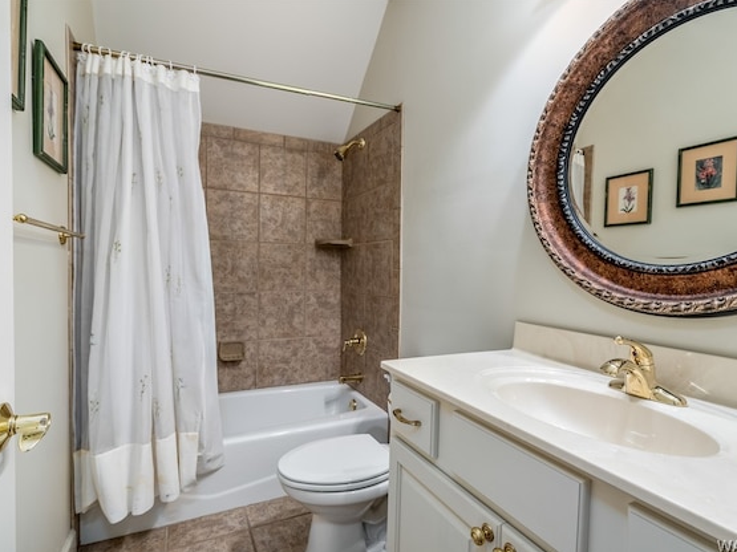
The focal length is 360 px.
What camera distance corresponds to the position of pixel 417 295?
176cm

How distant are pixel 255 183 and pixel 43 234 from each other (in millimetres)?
1401

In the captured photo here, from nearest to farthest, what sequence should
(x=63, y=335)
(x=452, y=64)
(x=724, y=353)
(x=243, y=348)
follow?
(x=724, y=353) < (x=63, y=335) < (x=452, y=64) < (x=243, y=348)

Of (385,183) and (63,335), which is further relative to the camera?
(385,183)

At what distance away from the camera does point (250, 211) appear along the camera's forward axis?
237 centimetres

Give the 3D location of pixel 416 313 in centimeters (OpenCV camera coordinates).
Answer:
(23, 19, 177)

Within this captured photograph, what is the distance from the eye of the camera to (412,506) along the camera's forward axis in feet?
3.02

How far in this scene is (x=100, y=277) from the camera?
1370 millimetres

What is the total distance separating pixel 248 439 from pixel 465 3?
2.18 meters

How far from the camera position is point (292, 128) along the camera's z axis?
2.43 metres

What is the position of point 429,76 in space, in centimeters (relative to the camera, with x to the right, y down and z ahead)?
(28, -94, 169)

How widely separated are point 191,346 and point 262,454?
680 mm

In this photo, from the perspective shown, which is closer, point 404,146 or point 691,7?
point 691,7

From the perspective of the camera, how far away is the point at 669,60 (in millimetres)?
883

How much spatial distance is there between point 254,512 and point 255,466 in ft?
0.68

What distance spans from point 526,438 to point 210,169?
2.30 metres

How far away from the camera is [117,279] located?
1368mm

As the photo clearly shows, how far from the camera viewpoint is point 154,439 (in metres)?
1.46

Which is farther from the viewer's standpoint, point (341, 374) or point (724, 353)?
point (341, 374)

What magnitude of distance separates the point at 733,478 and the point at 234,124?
8.49ft

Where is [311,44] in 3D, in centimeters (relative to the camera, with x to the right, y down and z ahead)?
(-33, -133, 204)

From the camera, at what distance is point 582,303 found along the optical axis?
1044 mm

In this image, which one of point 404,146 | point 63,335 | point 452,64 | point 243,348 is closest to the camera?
point 63,335
